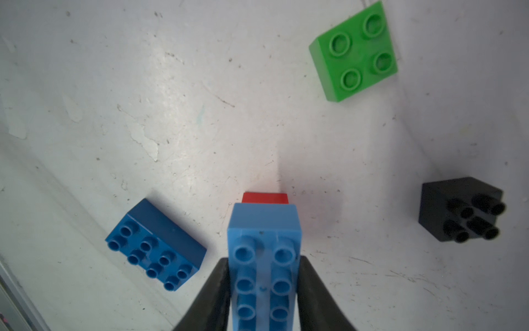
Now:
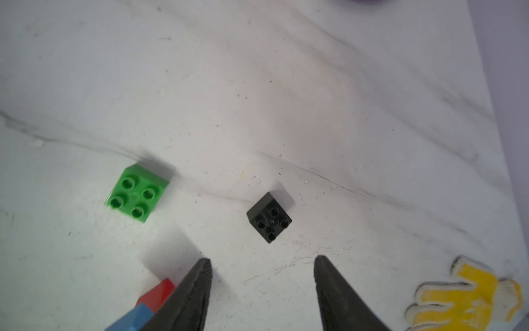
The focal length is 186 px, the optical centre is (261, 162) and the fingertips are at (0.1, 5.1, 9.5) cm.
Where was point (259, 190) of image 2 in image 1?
[464, 165]
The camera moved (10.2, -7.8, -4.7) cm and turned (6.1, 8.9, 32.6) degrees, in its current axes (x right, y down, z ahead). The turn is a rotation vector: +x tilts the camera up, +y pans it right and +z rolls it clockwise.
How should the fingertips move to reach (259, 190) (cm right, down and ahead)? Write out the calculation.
Match in image 1: (464, 165)
Lens distortion: small
Without the rotation = (464, 165) rotated by (-6.1, -8.9, -32.6) degrees = (388, 96)
Shift in x = 388 - 259 = 129 px
Pixels from centre = 388 - 261 = 127 px
Depth = (focal length * move right - pixels from centre * move ahead) / shift = (186 * 10.2 - 127 * (-4.7)) / 129 = (1897.2 - (-596.9)) / 129 = 2494.1 / 129 = 19.3 cm
Right of the camera: about -0.2 cm
Down from the camera: about 2.7 cm
From the fingertips = (right, down, depth) - fingertips = (-0.2, 2.7, 19.3) - (0.1, 5.1, 9.5) = (-0.3, -2.4, 9.8) cm
Between the fingers? no
